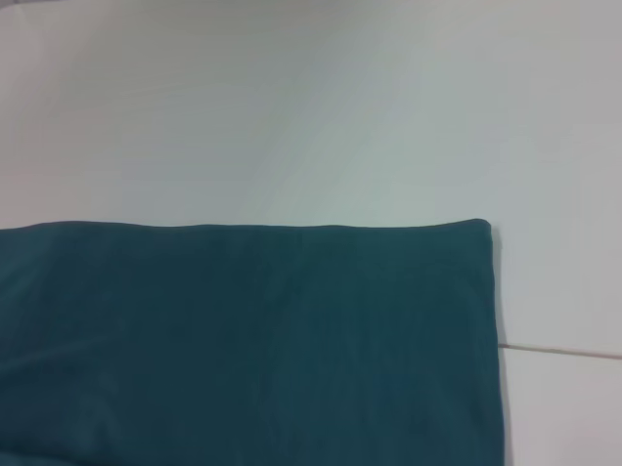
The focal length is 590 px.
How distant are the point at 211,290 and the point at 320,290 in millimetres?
74

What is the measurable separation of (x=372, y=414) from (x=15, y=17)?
83.5cm

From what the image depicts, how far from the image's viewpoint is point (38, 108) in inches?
25.56

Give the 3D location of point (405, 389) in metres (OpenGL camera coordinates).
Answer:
(0.050, -0.083, -0.315)

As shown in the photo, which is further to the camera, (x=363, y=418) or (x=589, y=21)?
(x=589, y=21)

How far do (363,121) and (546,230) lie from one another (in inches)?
7.69

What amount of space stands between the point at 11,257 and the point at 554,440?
1.318 feet

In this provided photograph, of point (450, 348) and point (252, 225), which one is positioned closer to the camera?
point (450, 348)

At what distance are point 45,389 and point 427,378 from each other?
0.745 feet

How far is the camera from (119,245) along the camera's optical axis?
45.0 cm

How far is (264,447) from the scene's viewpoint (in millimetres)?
304

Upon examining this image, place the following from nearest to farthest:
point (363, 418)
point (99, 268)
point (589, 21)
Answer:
point (363, 418) → point (99, 268) → point (589, 21)

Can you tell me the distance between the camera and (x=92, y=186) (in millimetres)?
519

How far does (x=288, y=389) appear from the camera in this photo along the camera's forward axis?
0.328 metres

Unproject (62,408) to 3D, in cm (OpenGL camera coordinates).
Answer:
(-14.4, -10.2, -34.7)

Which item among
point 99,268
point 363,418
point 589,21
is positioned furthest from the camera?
point 589,21

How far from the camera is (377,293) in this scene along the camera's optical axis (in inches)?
14.42

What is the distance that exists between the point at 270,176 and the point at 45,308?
192 millimetres

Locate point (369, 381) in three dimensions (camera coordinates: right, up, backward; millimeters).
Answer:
(32, -81, -322)

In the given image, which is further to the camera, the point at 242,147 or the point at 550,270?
the point at 242,147

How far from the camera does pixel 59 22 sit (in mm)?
821

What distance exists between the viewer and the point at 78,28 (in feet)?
2.608

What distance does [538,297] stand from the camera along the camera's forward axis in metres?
0.344
